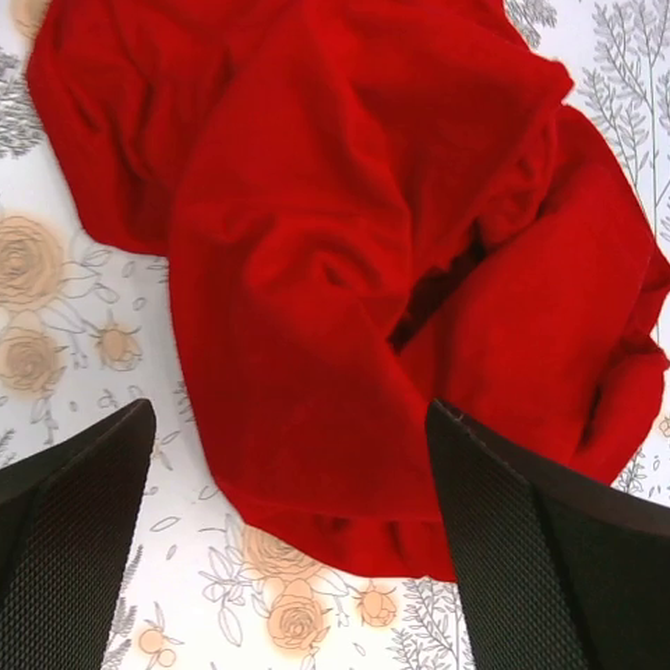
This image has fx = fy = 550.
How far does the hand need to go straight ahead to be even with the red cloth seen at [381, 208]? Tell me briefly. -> Roughly 74 mm ahead of the tips.
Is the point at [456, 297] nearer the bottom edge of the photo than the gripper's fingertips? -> No.
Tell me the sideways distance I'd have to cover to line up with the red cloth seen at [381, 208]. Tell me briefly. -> Approximately 31 mm right.
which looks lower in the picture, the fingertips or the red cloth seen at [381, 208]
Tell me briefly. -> In the picture, the fingertips appear lower than the red cloth seen at [381, 208].
